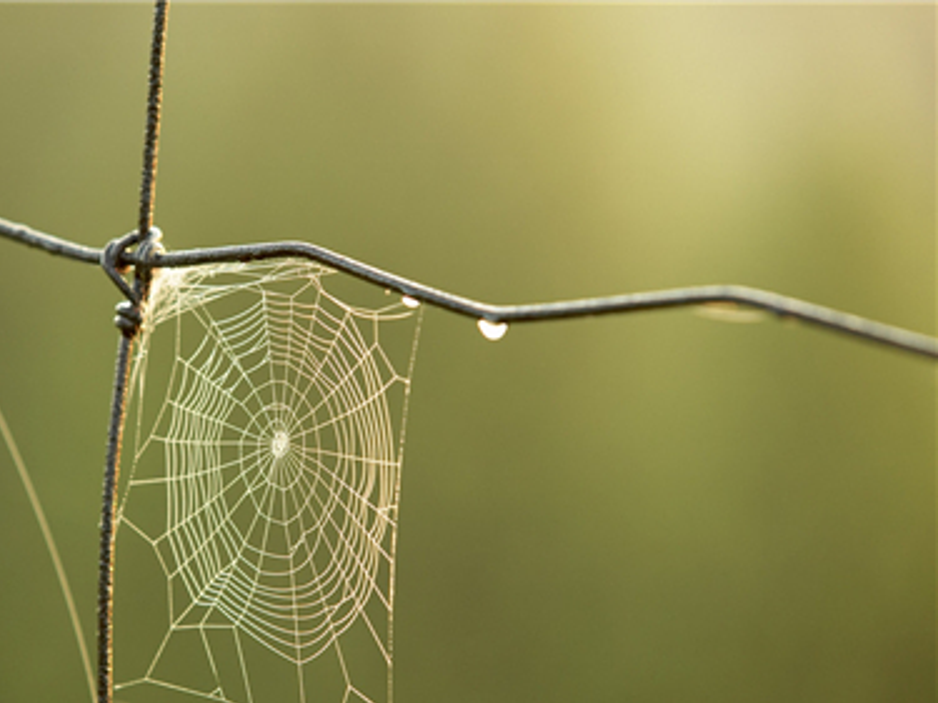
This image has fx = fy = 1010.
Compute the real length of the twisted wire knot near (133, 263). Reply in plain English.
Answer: I make the twisted wire knot near (133, 263) about 1.7 centimetres.
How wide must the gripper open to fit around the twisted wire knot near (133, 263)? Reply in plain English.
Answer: My estimate is 0.8 centimetres.
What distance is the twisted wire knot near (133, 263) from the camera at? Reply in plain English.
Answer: It's roughly 16.7 centimetres from the lens.
